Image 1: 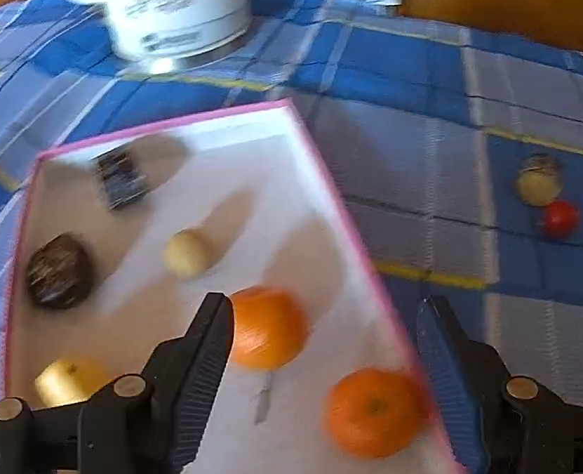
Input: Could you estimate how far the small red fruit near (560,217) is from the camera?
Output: 24.2 centimeters
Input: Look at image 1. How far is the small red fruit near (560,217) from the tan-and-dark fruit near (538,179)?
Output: 3.1 centimeters
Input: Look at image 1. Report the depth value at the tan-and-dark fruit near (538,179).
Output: 25.5 centimeters
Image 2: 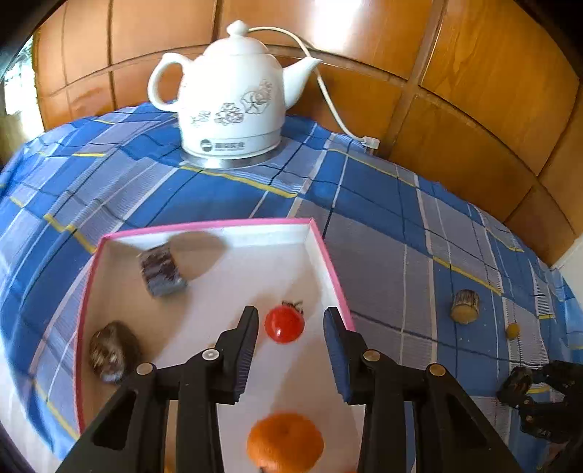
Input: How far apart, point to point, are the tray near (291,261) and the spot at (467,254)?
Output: 26.7 centimeters
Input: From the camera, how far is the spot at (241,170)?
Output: 26.1 centimeters
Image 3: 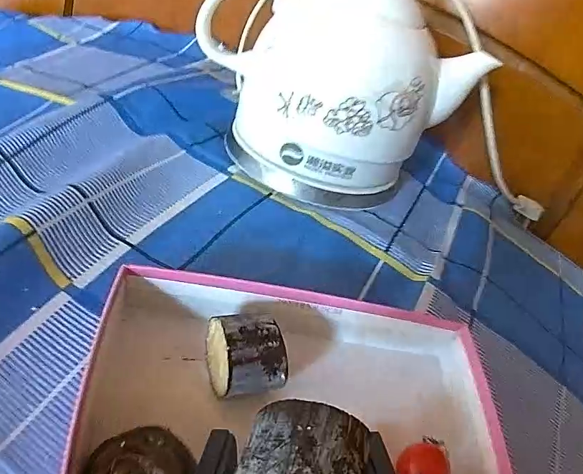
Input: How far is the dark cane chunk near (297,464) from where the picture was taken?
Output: 8.8 centimeters
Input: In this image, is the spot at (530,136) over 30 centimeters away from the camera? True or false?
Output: true
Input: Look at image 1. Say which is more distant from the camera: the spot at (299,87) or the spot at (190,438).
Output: the spot at (299,87)
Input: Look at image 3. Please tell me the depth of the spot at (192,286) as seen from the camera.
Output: 20.3 centimeters
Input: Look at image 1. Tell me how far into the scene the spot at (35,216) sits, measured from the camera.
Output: 24.5 centimeters
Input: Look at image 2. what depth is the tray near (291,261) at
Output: 18.8 centimeters
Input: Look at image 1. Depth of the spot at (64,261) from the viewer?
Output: 21.2 centimeters
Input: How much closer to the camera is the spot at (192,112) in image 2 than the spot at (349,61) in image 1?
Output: 17.0 centimeters
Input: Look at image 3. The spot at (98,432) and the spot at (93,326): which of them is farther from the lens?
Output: the spot at (93,326)
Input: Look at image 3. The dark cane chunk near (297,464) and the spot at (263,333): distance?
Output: 9.2 centimeters
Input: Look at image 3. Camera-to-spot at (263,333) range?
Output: 17.8 centimeters
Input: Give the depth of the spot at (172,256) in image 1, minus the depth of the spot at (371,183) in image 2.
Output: -7.2 centimeters
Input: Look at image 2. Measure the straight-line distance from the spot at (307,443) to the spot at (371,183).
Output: 30.8 centimeters
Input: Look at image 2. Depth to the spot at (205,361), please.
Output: 7.1 centimeters
